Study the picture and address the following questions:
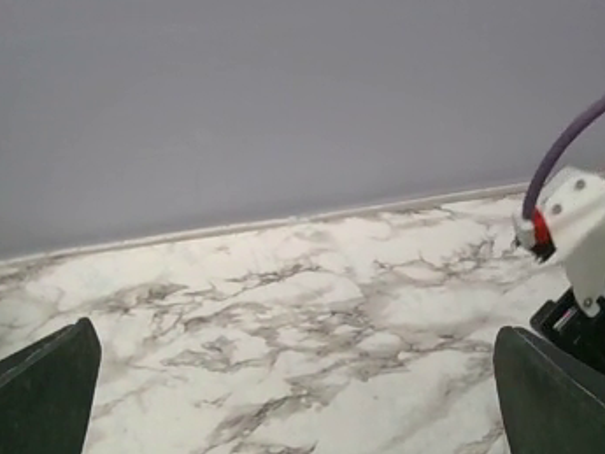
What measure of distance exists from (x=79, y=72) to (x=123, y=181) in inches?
5.05

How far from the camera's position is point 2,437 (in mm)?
105

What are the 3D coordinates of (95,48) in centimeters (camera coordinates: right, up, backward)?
(-18.6, 16.0, -63.1)

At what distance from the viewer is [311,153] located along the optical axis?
77.1cm

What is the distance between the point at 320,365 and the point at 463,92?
13.92 inches

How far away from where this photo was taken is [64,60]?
2.063ft

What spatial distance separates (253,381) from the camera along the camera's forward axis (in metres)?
0.628

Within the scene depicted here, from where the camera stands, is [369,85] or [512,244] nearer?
[369,85]

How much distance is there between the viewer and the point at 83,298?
0.697m

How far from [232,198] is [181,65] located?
174mm

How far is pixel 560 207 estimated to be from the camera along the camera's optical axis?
39.5 centimetres

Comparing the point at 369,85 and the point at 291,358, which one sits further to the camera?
the point at 369,85

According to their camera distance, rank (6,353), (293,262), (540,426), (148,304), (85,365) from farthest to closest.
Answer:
(293,262) → (148,304) → (6,353) → (85,365) → (540,426)

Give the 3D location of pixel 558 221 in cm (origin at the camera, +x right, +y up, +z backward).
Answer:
(14.6, 0.3, -38.6)

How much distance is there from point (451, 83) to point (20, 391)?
712mm

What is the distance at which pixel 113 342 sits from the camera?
65.5 cm

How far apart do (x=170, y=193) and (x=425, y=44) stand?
31.4 cm

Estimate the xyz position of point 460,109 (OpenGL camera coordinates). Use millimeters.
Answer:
(182, 135, -793)

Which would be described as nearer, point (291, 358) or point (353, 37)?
point (291, 358)

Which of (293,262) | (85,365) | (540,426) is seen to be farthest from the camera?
(293,262)

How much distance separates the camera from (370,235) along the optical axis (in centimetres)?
79.2

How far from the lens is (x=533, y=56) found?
2.543 ft

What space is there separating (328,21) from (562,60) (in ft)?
0.974
